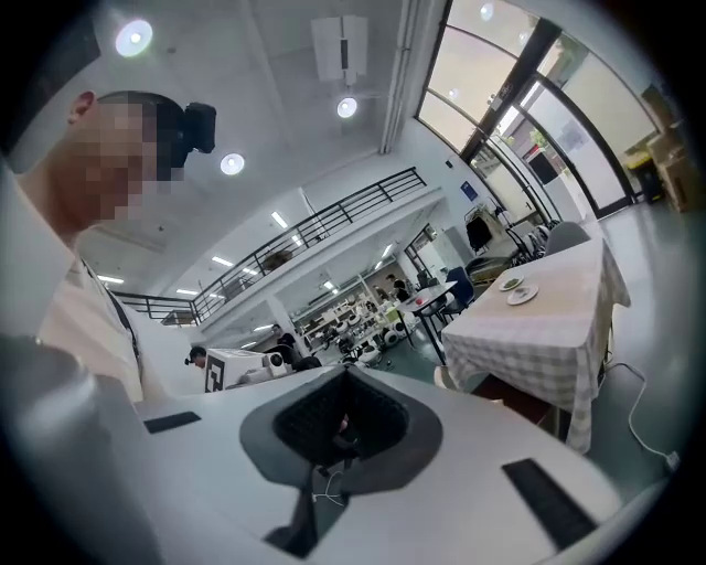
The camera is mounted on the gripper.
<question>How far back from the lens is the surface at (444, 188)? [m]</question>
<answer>3.724 m or so.</answer>
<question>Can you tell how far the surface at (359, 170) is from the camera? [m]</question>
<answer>The surface at (359, 170) sits about 4.253 m away.</answer>
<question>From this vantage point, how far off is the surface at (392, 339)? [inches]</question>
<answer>Roughly 123.2 in.</answer>
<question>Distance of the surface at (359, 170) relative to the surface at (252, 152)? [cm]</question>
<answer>Looks like 288.9 cm.</answer>
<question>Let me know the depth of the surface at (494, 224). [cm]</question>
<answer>272.4 cm, roughly.</answer>
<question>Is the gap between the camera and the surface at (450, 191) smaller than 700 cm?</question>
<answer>yes</answer>
